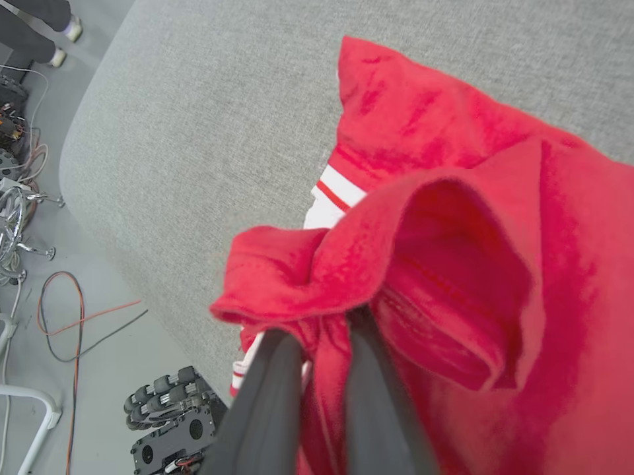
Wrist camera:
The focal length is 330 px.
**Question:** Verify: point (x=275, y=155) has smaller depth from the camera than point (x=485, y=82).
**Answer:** no

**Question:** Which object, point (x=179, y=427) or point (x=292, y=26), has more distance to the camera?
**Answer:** point (x=179, y=427)

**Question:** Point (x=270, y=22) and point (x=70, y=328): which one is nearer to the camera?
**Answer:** point (x=270, y=22)

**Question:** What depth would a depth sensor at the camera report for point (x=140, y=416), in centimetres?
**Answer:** 46 cm

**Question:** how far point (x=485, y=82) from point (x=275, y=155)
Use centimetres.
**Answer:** 11 cm

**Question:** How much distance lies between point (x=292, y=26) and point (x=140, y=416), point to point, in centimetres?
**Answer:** 53 cm

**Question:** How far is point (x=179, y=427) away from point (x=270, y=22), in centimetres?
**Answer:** 51 cm

